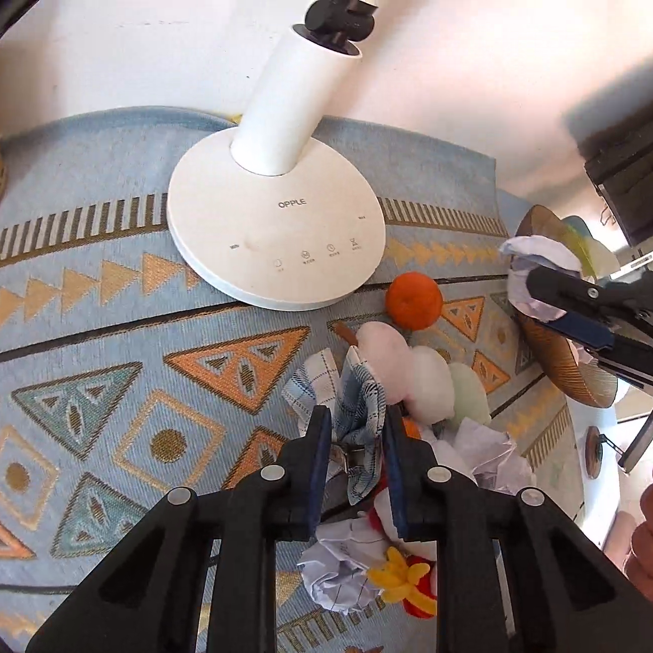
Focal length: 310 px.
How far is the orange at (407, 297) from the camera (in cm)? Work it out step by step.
Physical span ≈ 4.0 cm
Opposite edges: (389, 287), (439, 315)
Span in pixels = √((439 − 389)² + (315 − 287)²) = 57 px
Depth = focal length × physical span / span in pixels = 310 × 4.0 / 57 = 21.8 cm
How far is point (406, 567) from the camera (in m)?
0.11
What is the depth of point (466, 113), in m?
0.26
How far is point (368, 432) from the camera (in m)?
0.12
